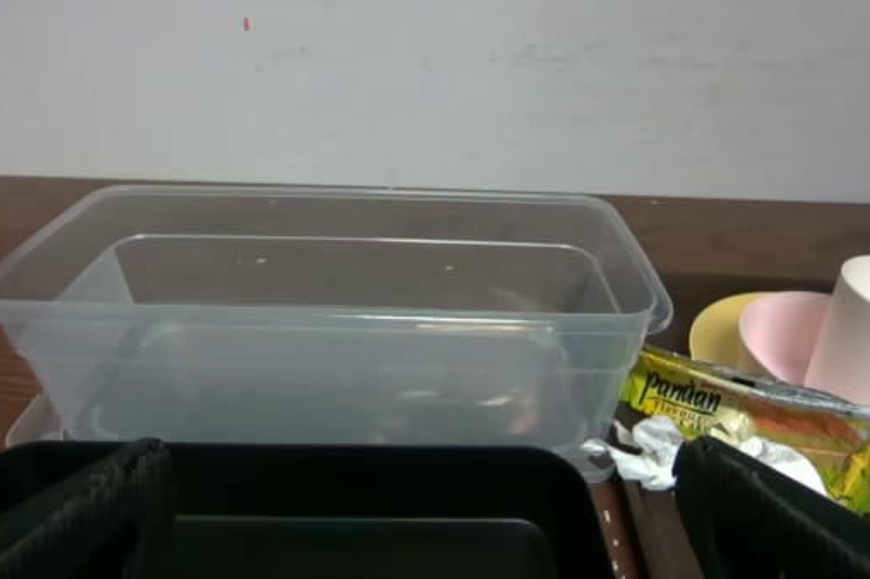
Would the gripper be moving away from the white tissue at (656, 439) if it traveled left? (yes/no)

Yes.

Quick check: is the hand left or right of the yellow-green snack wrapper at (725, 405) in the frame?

left

